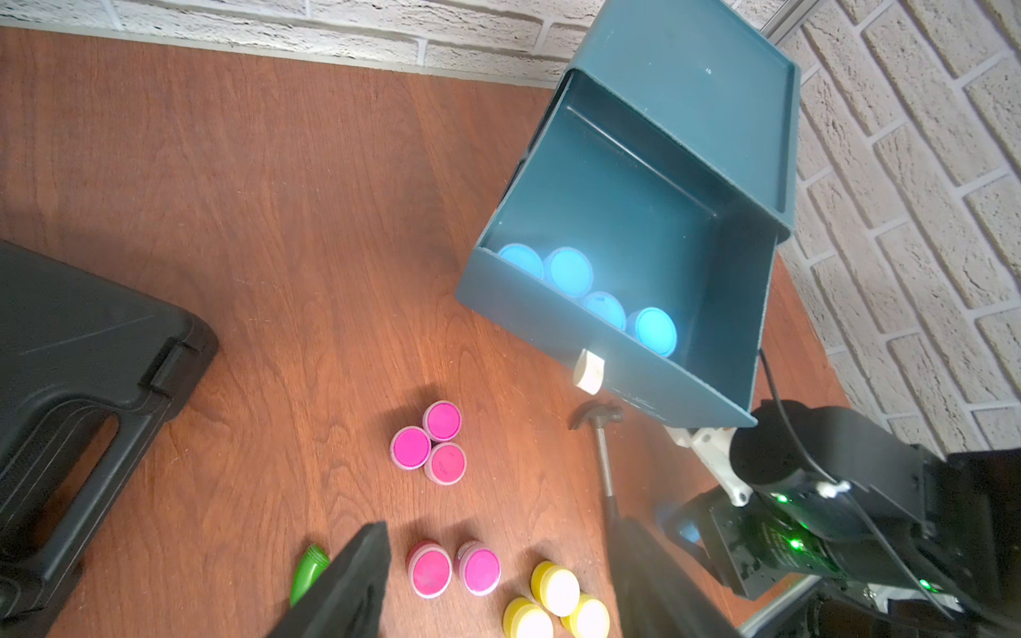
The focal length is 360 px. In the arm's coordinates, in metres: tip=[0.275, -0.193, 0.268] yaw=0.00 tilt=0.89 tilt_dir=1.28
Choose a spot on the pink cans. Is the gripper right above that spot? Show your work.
Pink cans: at (410, 448)
Where the gripper would land: (406, 493)
Error right in the image ≈ -0.003 m
Error up in the image ≈ 0.034 m
Image right, in the arm's axes = (cos(yaw), sin(yaw)) = (cos(0.00), sin(0.00)) = (1.000, 0.000)
Image up, in the arm's axes = (-sin(yaw), cos(yaw)) = (0.000, 1.000)
Move = error right * image right + error up * image up = -0.003 * (1.000, 0.000) + 0.034 * (0.000, 1.000) = (-0.003, 0.034) m
Target = tip + move = (0.275, -0.193) + (-0.003, 0.034) = (0.272, -0.159) m
Length of the move = sqrt((-0.003)^2 + 0.034^2) = 0.034 m
Lined up (within 0.02 m)? 0.034 >= 0.02, so no
